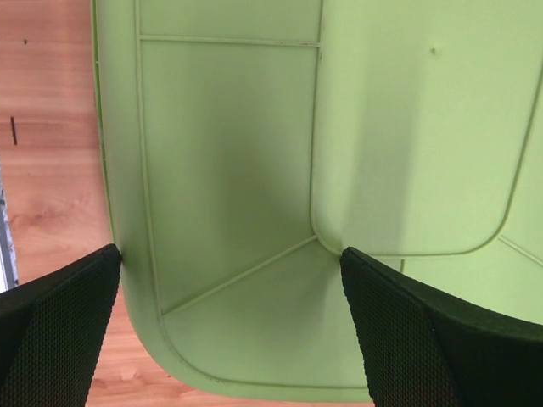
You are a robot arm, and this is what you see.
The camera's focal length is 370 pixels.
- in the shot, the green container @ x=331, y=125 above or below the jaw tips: Above
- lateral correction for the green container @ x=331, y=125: Right 38 millimeters
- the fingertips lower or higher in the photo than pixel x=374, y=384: Higher
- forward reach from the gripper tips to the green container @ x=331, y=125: 31 millimeters
